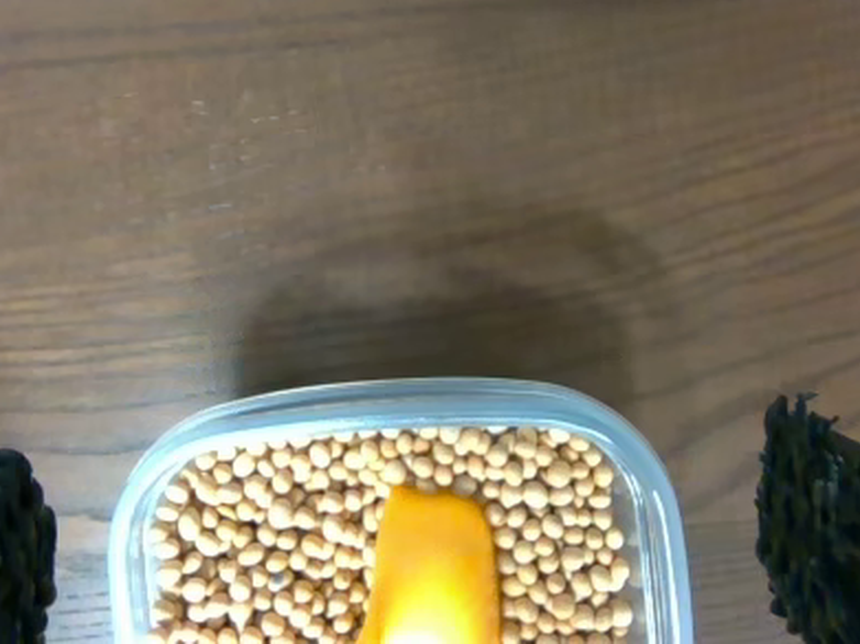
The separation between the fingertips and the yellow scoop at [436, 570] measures 0.11m.
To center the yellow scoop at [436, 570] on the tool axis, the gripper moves 0.02m right and 0.09m down.
